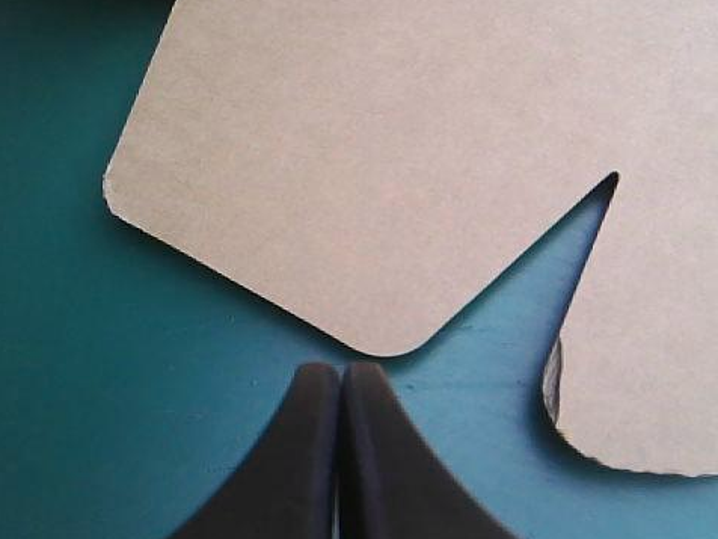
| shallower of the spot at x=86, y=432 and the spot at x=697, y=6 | the spot at x=86, y=432 |
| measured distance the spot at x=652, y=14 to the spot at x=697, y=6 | 1.8 centimetres |
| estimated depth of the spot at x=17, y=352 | 23.7 centimetres |
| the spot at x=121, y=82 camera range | 27.6 centimetres |
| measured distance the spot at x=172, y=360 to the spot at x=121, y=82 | 11.1 centimetres |
